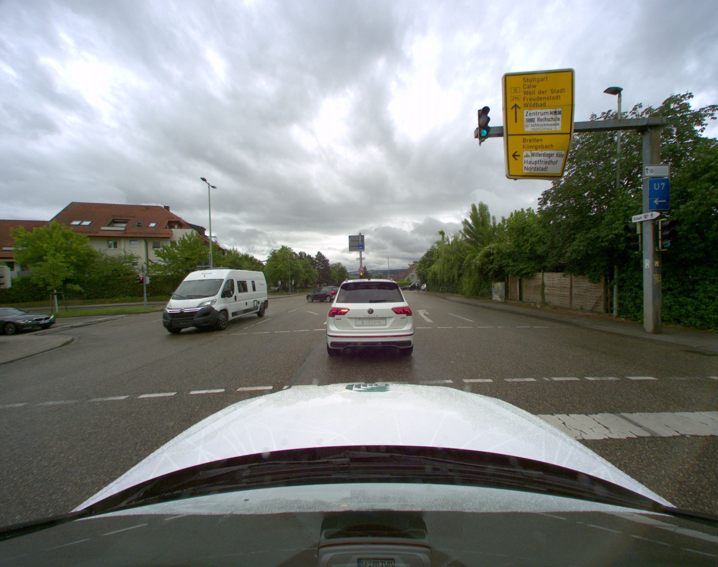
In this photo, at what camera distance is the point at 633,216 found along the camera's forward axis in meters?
8.32

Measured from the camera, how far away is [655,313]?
919cm

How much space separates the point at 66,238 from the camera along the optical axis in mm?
31936

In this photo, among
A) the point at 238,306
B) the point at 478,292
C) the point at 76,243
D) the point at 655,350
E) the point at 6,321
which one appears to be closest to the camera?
the point at 655,350

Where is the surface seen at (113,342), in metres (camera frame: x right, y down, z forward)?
(-8.45, 2.02, 9.07)

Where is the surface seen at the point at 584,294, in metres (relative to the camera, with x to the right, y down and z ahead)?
(10.21, 0.57, 12.42)

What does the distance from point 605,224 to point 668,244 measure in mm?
2907

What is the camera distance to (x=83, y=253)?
3040cm

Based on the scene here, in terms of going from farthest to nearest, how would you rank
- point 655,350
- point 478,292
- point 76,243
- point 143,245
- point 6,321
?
point 143,245, point 76,243, point 478,292, point 6,321, point 655,350

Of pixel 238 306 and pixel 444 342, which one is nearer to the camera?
pixel 444 342

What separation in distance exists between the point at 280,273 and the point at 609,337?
185 ft

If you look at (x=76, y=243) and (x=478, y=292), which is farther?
(x=76, y=243)

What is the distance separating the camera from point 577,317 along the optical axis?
10.9 metres

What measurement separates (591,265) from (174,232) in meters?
46.8

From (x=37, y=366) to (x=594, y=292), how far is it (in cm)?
1861

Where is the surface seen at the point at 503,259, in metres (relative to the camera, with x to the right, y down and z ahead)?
(9.30, -1.50, 17.96)

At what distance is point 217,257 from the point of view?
116ft

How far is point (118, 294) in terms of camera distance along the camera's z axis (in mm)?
31887

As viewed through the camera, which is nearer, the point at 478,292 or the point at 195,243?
the point at 478,292

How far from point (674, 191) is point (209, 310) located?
50.3 feet

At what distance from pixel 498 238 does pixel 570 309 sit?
30.0 ft

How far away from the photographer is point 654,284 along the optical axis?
30.0 feet

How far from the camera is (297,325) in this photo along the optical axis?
10.3m
